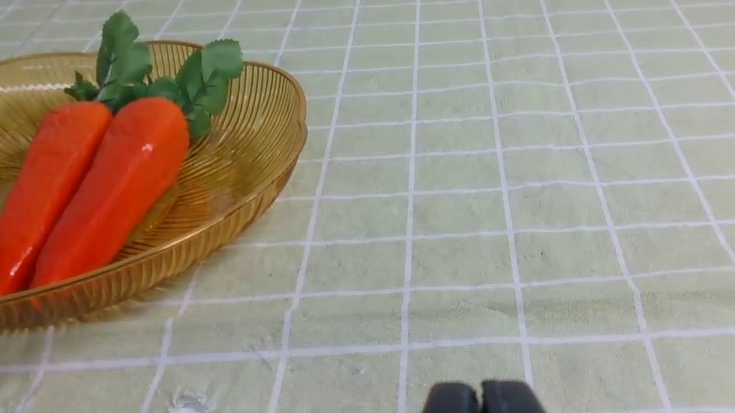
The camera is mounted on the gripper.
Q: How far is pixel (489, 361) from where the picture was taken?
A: 12.8 inches.
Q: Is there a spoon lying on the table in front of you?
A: No, I don't see a spoon on the table.
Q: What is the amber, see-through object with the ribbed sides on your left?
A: It is a bowl or basket.
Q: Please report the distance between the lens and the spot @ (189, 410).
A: 12.7 inches.
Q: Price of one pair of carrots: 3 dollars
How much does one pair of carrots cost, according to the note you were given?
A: 3 dollars
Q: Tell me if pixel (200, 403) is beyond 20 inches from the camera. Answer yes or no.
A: No.
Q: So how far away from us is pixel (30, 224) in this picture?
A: 15.8 inches.
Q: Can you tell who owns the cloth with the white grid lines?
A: No, I can't tell from the photo.
